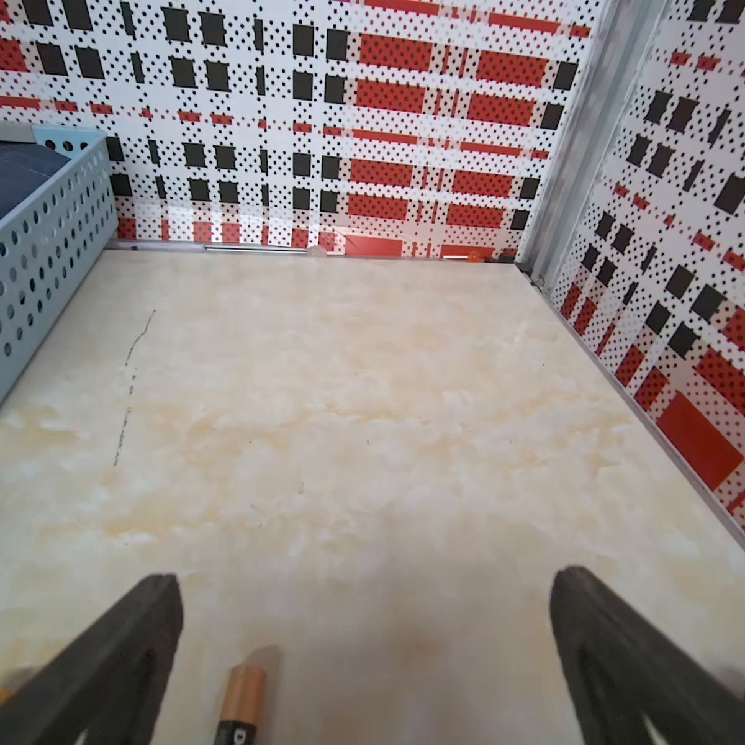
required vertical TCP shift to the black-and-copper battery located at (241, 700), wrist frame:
down 8 centimeters
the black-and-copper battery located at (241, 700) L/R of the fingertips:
left
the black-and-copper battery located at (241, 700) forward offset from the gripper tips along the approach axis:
2 centimeters
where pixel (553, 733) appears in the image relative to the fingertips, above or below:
below
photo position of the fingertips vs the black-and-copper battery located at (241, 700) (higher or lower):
higher
